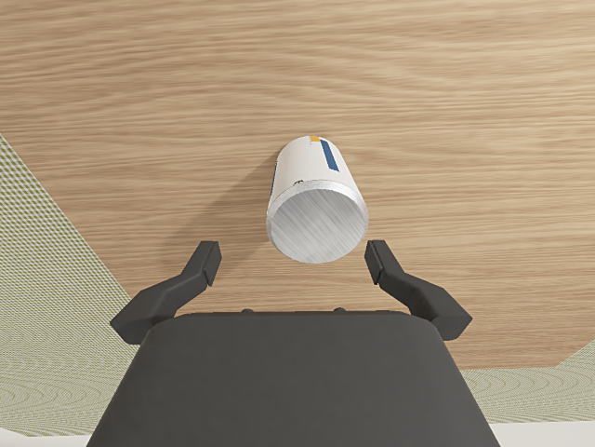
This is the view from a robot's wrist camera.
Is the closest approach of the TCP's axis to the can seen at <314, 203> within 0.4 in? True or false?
false
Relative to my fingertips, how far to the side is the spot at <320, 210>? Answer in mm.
18 mm to the right to line up with the spot at <320, 210>.
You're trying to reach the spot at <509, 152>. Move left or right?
My answer: right.
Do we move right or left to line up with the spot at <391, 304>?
Pretty sure it's right.
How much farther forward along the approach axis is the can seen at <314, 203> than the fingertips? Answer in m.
About 0.018 m, forward only.
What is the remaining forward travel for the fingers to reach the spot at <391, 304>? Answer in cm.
Something like 13.1 cm.
